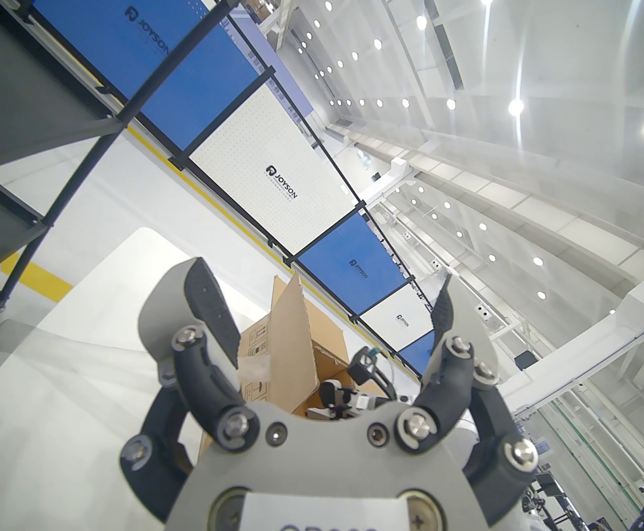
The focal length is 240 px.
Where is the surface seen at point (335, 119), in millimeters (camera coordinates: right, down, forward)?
(262, -5298, 8557)

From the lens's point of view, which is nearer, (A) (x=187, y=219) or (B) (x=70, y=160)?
(B) (x=70, y=160)

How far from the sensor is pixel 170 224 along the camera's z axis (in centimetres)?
161.3

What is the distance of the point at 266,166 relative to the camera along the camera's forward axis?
2.313 meters

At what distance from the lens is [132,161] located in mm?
1636

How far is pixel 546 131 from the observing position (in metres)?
4.688

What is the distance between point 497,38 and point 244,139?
212.68 inches

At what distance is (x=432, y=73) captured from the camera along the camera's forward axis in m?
5.694

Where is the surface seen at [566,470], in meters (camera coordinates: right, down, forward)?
(6.104, 5.250, 5.280)

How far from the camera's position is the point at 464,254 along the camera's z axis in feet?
25.906

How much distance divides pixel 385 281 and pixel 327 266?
926mm

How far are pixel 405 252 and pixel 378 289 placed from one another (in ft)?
15.124

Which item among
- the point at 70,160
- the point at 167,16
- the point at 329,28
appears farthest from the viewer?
the point at 329,28

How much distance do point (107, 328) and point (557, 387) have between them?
813.8cm

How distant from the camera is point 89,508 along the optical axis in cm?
23.0

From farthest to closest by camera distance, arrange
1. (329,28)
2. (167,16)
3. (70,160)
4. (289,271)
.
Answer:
(329,28)
(289,271)
(167,16)
(70,160)

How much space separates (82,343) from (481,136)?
8.004 metres

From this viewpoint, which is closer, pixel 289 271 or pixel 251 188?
pixel 251 188

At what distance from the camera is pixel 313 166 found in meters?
2.402

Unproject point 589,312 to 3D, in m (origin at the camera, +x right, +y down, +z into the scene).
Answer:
(6.741, 1.208, 5.671)

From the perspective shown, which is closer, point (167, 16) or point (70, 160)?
point (70, 160)

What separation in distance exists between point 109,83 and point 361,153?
7679 mm

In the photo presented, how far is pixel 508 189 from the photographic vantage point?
6.257 metres
